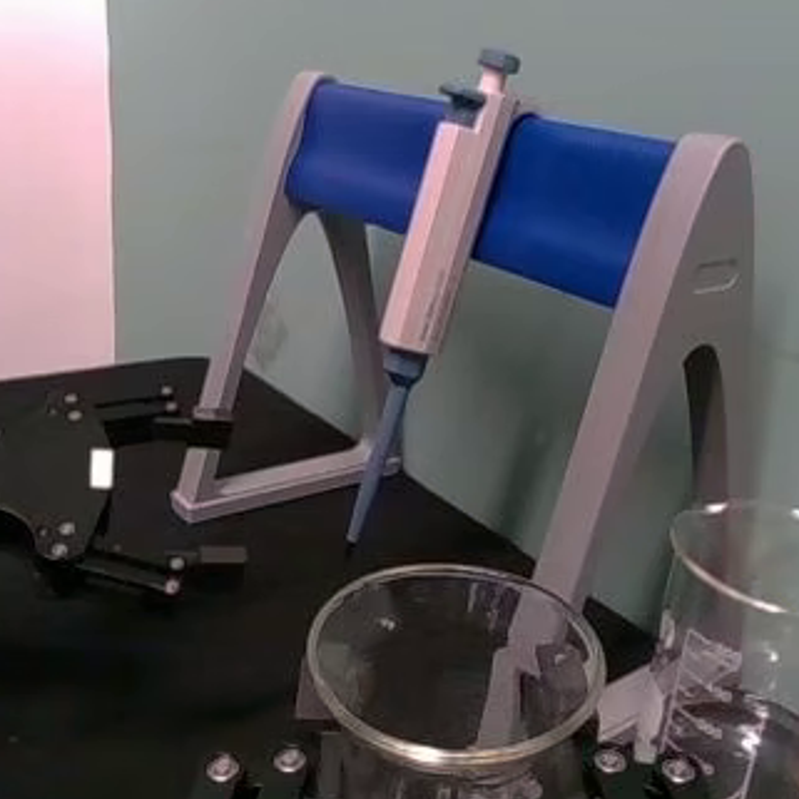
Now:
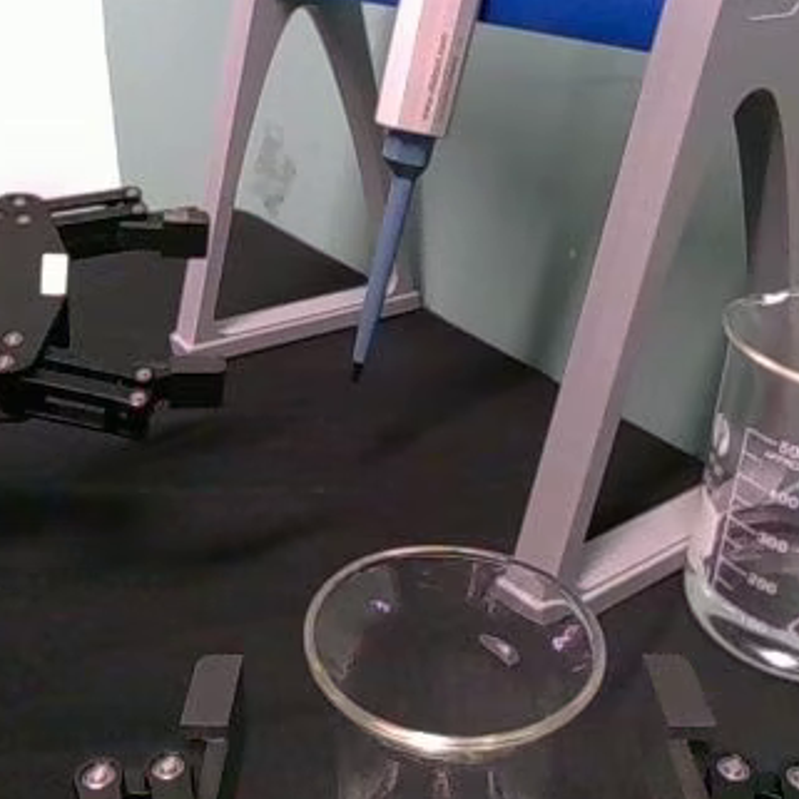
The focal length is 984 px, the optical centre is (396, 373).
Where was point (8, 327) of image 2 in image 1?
[63, 517]
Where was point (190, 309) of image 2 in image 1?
[192, 471]
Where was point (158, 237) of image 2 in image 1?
[185, 431]
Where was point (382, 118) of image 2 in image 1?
[385, 335]
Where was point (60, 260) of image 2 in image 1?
[107, 454]
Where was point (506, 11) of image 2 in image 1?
[495, 254]
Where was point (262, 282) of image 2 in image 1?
[257, 441]
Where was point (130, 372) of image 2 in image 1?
[165, 561]
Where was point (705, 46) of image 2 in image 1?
[658, 315]
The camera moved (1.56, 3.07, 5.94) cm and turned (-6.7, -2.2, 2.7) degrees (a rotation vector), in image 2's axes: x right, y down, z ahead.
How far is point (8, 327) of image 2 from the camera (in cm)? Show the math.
Same point in image 1: (63, 517)
Lens distortion: small
Corrected for the turn = (63, 517) rotated by (6.7, 2.2, -2.7) degrees = (112, 414)
Disparity in x = 112 − 8 = 104 px
Pixels from centre = 112 − 396 = -284 px
Depth = (focal length × move right − pixels from centre × move ahead) / disparity = (984 × 1.56 − (-284) × 5.94) / 104 = (1535.04 − (-1686.96)) / 104 = 3222 / 104 = 31.0 cm
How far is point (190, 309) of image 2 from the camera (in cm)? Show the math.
Same point in image 1: (192, 471)
Lens distortion: small
Corrected for the turn = (192, 471) rotated by (6.7, 2.2, -2.7) degrees = (234, 364)
Disparity in y = 364 − 309 = 55 px
Pixels from centre = 364 − 373 = -9 px
Depth = (focal length × move down − pixels from centre × move ahead) / disparity = (984 × 3.07 − (-9) × 5.94) / 55 = (3020.88 − (-53.46)) / 55 = 3074.34 / 55 = 55.9 cm
